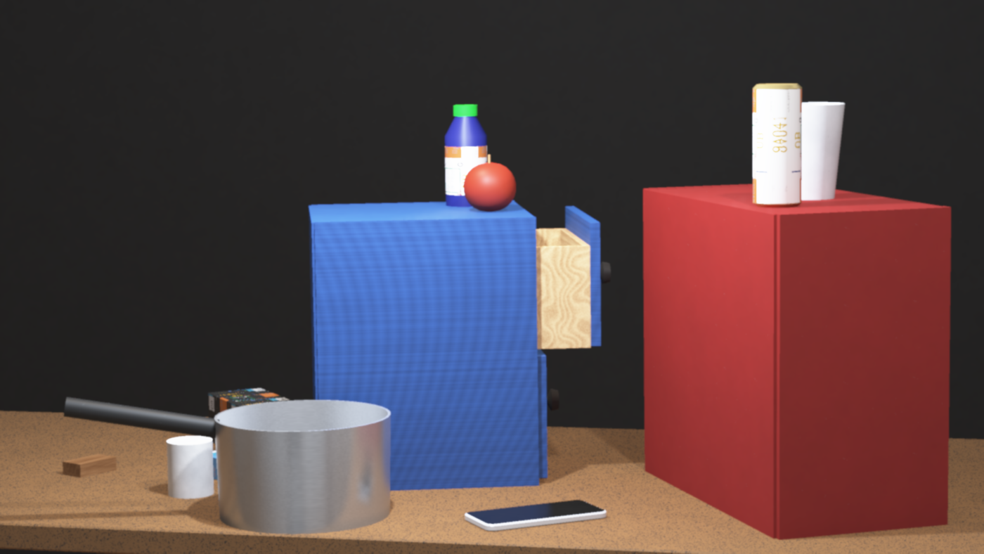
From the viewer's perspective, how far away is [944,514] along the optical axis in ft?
7.953

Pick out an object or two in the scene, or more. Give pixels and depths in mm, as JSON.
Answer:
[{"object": "phone", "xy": [535, 515], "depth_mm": 2463}, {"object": "can", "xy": [777, 145], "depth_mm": 2400}]

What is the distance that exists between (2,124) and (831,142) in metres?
3.253

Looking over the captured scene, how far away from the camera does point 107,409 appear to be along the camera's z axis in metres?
2.467

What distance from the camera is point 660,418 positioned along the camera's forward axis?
2676 millimetres

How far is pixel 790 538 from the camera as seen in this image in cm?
237.1

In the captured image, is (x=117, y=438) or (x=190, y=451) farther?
(x=117, y=438)

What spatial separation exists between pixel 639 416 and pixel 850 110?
0.879 m

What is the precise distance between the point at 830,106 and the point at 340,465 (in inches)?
26.81

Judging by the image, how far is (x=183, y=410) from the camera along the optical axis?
5.384 meters

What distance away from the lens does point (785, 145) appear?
94.51 inches

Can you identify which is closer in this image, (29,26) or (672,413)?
(672,413)

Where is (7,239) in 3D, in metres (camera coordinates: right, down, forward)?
(-1.180, -0.092, 5.372)

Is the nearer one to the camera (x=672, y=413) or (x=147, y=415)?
(x=147, y=415)

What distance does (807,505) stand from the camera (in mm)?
2373

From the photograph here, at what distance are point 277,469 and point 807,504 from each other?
1.890 ft

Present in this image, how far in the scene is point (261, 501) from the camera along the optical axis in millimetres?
2430

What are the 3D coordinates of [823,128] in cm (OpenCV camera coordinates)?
(37.4, -16.8, 249.0)
